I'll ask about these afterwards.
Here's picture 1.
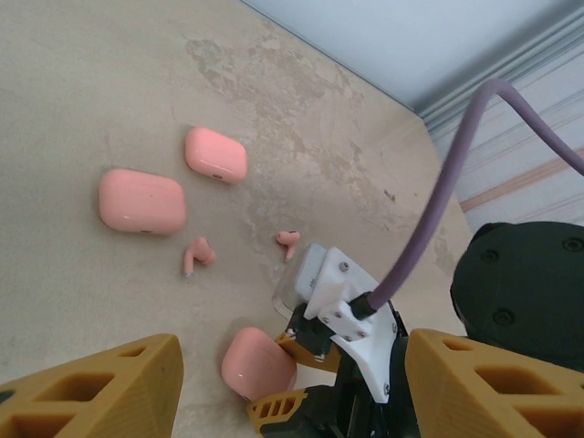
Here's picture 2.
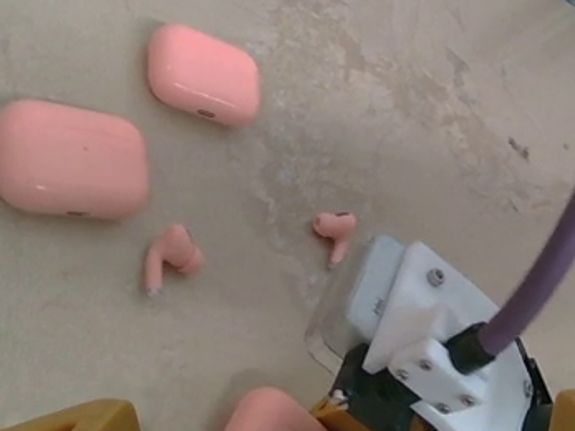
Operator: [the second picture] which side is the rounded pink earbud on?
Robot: left
